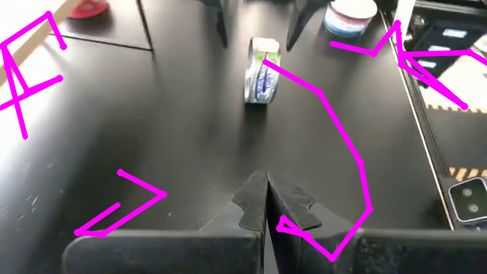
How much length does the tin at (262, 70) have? Approx. 0.081 m.
